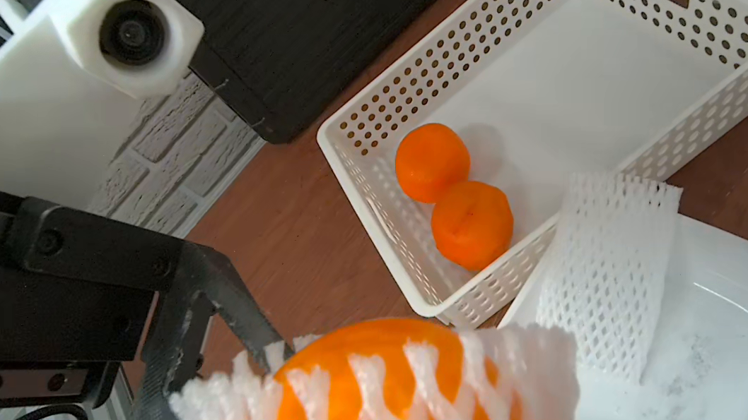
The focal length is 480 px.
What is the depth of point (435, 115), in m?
0.554
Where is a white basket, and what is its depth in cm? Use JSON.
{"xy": [575, 75], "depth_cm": 48.8}
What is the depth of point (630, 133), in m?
0.433
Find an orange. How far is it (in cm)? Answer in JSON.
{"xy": [430, 157], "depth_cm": 46.0}
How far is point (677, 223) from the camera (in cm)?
32.3
